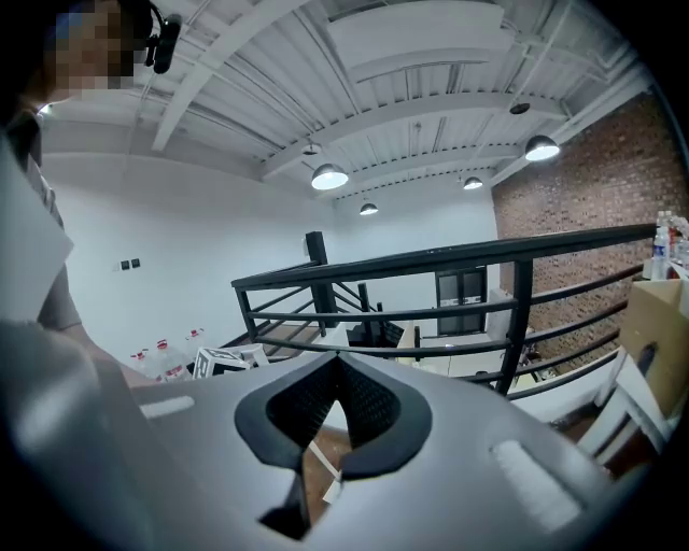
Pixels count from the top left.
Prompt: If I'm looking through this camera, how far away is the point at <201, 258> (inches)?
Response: The depth is 71.0 inches.

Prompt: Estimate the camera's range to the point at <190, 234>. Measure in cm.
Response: The point at <190, 234> sits about 165.4 centimeters away.

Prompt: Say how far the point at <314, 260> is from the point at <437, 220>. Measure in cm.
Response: It's about 500.3 centimeters.

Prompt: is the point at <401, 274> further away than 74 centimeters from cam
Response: Nope.

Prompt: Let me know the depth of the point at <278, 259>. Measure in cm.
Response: Approximately 318.0 centimeters.

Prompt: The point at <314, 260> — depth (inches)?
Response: Somewhere near 73.8 inches.

